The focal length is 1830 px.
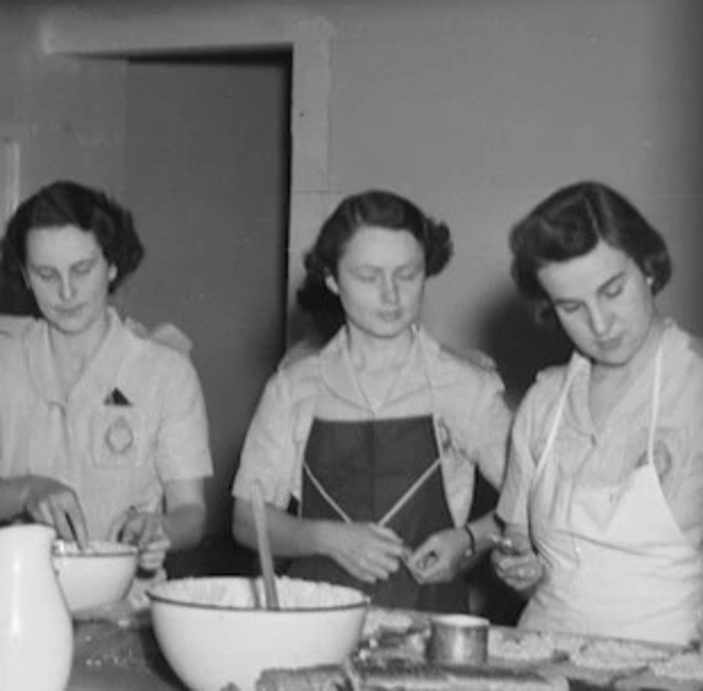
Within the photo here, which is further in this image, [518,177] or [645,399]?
[518,177]

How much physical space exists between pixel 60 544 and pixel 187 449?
77 centimetres

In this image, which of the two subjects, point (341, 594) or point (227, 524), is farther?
point (227, 524)

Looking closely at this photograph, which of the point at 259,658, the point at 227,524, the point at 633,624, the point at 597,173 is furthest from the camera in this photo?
the point at 227,524

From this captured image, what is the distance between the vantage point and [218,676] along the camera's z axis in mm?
1955

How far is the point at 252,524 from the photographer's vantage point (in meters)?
2.98

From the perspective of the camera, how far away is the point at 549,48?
14.8ft

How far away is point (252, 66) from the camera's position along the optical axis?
611cm

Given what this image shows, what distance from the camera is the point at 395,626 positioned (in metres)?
2.36

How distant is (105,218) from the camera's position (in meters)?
3.13

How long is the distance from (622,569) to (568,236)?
497 mm

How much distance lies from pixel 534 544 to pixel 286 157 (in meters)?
3.35

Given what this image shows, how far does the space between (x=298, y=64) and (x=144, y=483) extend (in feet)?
6.04

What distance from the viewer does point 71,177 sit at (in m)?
5.26

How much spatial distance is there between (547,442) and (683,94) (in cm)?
175

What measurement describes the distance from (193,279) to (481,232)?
55.2 inches

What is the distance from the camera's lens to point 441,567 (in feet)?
9.77

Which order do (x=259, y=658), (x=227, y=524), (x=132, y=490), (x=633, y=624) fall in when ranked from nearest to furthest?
1. (x=259, y=658)
2. (x=633, y=624)
3. (x=132, y=490)
4. (x=227, y=524)

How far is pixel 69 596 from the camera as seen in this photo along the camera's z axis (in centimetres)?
235

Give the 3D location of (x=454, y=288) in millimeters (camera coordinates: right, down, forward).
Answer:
(254, -139, 4568)

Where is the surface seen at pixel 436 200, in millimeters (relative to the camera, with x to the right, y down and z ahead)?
(211, -360, 4629)

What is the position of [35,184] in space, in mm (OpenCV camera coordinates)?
(-884, -450, 5118)

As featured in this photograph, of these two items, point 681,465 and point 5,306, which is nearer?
point 681,465
